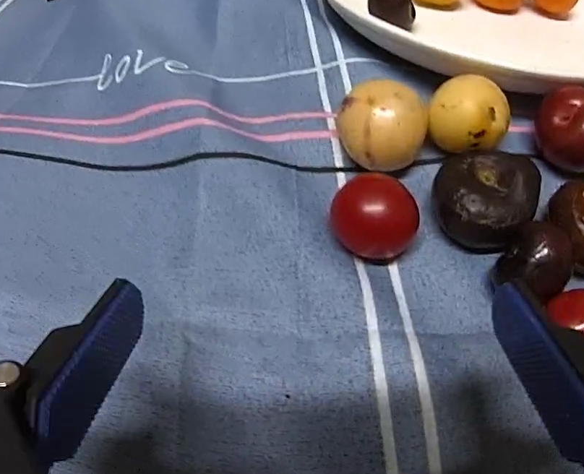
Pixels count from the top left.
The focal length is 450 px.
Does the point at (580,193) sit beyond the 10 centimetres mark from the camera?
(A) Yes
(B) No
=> A
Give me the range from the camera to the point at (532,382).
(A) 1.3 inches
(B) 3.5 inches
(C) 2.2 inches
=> B
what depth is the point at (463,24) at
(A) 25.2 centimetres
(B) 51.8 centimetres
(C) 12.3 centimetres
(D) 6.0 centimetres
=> A
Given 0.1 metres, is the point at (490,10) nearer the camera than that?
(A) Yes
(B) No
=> B
